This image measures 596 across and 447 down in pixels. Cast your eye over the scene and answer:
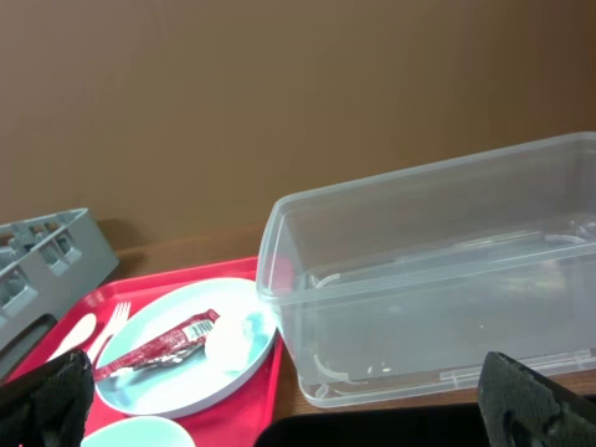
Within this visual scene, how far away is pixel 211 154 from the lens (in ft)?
1.974

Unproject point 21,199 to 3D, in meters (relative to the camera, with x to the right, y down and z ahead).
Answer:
(-0.469, -0.041, 0.663)

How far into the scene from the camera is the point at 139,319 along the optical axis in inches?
17.27

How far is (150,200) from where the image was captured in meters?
0.643

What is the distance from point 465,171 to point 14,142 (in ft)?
2.150

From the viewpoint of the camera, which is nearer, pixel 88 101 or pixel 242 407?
pixel 242 407

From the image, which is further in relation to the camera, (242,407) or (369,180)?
(369,180)

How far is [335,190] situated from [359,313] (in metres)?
0.166

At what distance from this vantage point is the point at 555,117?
541 millimetres

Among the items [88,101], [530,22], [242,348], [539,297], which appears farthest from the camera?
[88,101]

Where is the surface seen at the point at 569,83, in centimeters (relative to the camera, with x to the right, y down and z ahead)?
(34.7, -17.9, 52.1)

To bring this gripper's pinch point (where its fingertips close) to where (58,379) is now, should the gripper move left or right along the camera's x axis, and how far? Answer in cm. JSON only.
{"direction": "left", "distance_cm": 4.5}

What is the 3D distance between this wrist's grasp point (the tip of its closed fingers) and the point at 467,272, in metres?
0.187

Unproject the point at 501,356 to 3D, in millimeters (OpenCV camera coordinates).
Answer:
(44, 29, 89)

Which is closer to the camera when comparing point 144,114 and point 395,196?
point 395,196

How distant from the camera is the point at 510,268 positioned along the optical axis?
0.248 metres

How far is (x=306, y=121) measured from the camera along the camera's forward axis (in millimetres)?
568

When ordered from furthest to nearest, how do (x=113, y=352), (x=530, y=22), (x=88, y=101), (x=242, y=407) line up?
(x=88, y=101) > (x=530, y=22) > (x=113, y=352) > (x=242, y=407)

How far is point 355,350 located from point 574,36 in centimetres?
48.2

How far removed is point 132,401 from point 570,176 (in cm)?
45.7

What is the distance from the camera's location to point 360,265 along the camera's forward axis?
45.0 cm

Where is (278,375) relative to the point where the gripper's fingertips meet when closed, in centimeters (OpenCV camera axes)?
(-1.3, 9.0, 23.4)

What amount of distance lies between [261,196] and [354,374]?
1.206ft

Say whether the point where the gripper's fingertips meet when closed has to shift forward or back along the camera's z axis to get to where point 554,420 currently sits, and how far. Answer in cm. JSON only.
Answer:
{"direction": "back", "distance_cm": 2.4}

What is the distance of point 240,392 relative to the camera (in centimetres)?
33.4

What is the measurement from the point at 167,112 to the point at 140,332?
0.318 m

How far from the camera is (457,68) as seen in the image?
52.3 cm
